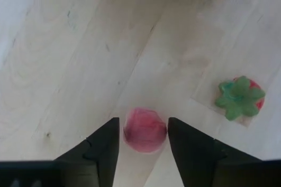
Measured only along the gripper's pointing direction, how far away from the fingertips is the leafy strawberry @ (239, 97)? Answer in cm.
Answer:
0.6 cm
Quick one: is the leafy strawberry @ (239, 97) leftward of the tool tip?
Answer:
no
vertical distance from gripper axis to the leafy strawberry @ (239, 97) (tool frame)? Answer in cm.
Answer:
up 1.7 cm
